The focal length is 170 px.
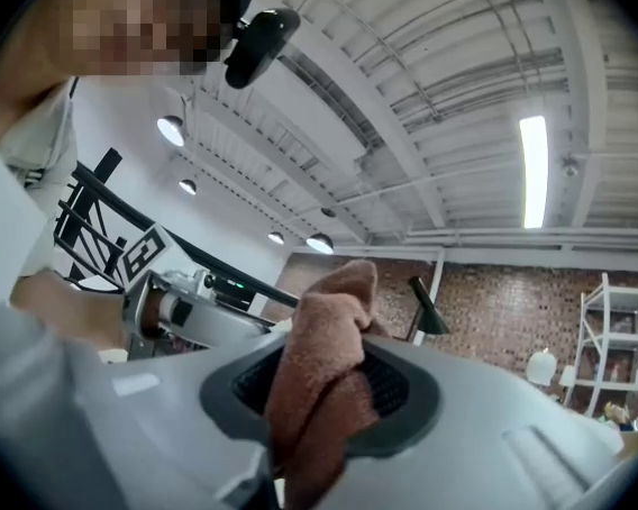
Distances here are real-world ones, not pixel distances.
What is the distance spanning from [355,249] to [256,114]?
347.4 cm

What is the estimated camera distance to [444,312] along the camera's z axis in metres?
2.046

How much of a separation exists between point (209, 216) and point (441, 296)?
639.4 cm

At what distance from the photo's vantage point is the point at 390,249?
3278mm

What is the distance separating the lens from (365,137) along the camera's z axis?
1.705 metres

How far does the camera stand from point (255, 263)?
5837mm

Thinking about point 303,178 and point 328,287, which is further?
point 303,178

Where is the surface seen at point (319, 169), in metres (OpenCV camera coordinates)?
(0.006, -1.513, 2.779)

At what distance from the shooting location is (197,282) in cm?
17.1

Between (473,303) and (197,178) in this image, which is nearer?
(473,303)

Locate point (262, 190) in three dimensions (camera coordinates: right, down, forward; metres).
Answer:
(-1.593, -1.803, 4.434)

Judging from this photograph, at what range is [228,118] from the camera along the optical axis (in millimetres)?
2151

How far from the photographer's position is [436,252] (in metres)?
2.505

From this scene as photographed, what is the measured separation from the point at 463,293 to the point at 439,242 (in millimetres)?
868

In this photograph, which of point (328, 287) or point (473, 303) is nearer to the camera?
point (328, 287)

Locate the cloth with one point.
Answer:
(320, 386)

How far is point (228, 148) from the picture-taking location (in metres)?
3.185
